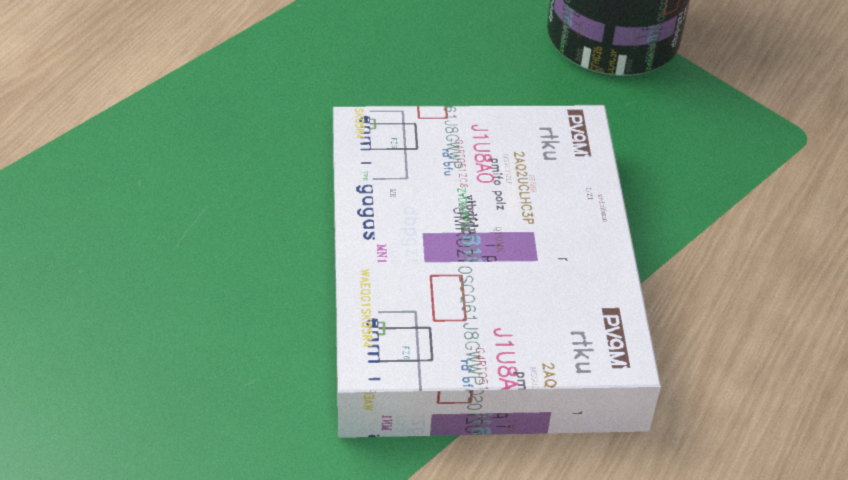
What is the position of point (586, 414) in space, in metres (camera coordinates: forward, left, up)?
(0.625, -0.069, -0.074)

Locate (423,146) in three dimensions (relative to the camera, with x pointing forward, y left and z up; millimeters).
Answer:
(703, 0, 45)

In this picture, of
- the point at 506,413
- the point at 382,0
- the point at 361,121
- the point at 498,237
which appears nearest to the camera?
the point at 506,413

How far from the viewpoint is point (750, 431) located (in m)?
0.641

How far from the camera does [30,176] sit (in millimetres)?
726

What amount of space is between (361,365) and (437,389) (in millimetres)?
33

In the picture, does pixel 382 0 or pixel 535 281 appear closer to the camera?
pixel 535 281

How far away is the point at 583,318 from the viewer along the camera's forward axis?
63.5cm

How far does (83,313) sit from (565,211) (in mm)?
225

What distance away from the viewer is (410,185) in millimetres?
685

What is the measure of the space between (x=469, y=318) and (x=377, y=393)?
0.055 m

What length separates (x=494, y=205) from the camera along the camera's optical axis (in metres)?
0.679

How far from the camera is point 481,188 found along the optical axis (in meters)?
0.686

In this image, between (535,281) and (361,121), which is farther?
(361,121)

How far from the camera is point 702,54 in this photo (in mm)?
810

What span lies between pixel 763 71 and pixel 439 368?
0.298 m

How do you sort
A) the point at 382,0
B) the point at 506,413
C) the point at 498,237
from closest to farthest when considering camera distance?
1. the point at 506,413
2. the point at 498,237
3. the point at 382,0

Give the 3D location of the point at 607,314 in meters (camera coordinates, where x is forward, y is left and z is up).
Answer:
(0.637, -0.079, -0.032)

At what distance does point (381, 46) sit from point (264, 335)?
20.9 centimetres

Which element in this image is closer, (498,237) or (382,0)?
(498,237)

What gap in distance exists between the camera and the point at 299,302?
679 mm

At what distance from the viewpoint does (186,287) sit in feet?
2.237

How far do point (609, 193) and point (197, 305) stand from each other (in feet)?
0.648
